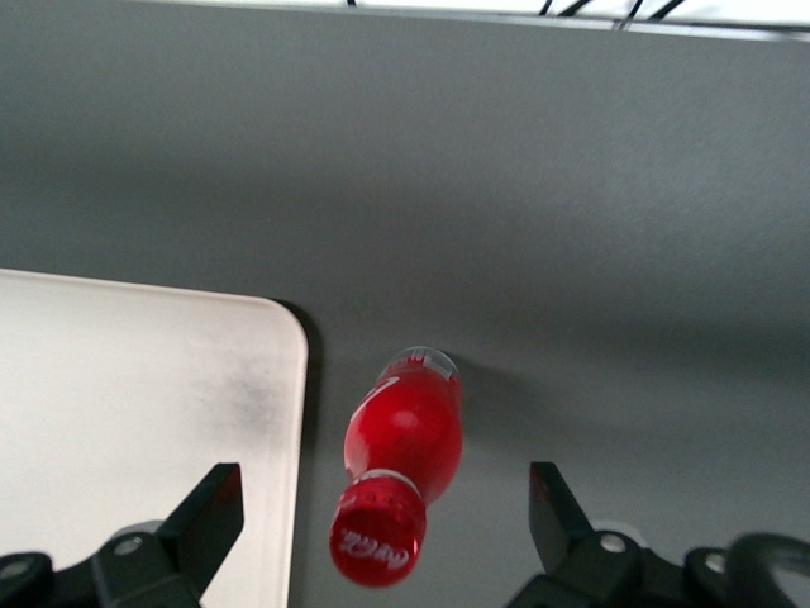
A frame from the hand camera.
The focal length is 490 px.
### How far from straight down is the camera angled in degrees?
6 deg.

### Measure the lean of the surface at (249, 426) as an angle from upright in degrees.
90 deg.

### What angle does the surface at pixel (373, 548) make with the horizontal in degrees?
5 deg.

